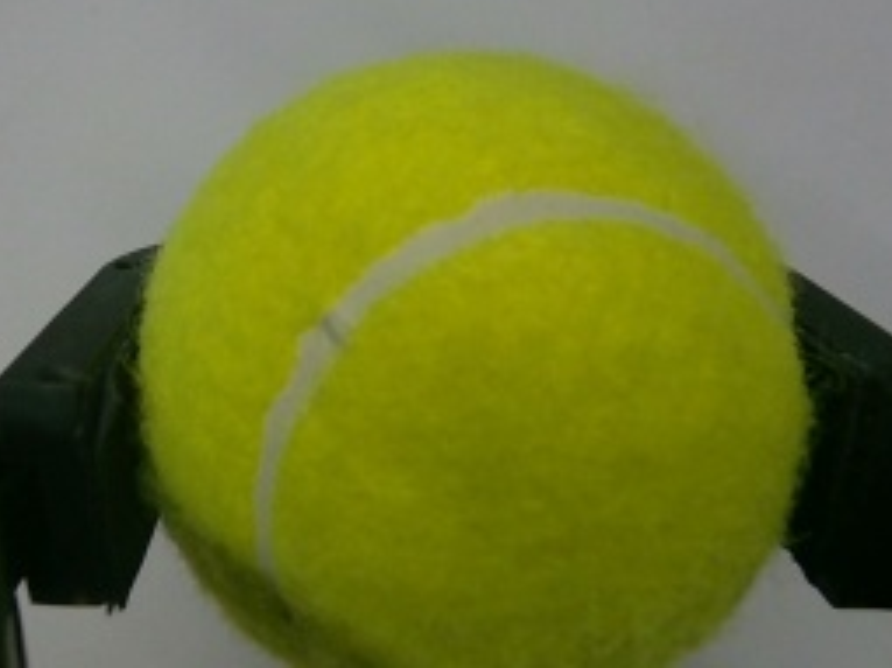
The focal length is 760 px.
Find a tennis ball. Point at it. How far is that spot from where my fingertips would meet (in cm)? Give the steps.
Where the fingertips would meet: pixel (436, 292), depth ≈ 11.2 cm
Tennis ball: pixel (477, 410), depth ≈ 5.6 cm
Forward = object depth − fingertip depth = 5.6 − 11.2 = -5.6 cm
Right of the fingertips ≈ -0.1 cm
Down from the fingertips ≈ 0.5 cm
Distance = √(forward² + right² + down²) = √((-5.6)² + (-0.1)² + 0.5²) = 5.6 cm
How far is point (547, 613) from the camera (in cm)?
5.8
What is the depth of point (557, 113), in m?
0.065
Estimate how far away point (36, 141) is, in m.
0.200
